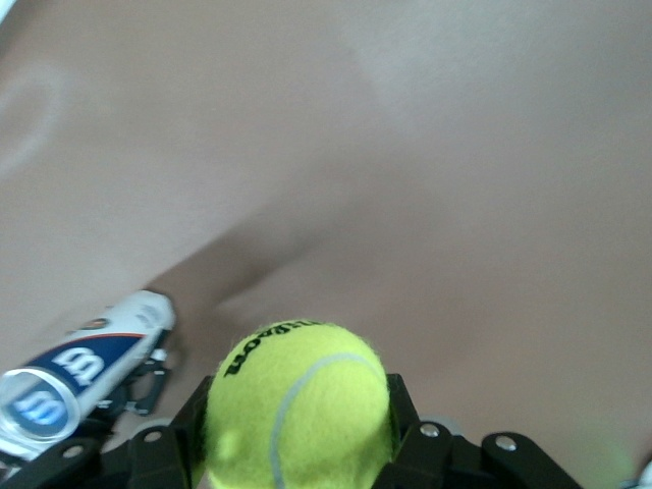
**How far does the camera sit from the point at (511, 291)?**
20 inches.

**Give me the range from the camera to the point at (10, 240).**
22 inches.

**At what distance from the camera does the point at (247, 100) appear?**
18 inches.

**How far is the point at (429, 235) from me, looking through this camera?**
19 inches.

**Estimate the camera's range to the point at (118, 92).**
18 inches.

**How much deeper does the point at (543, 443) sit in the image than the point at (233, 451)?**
18 inches.

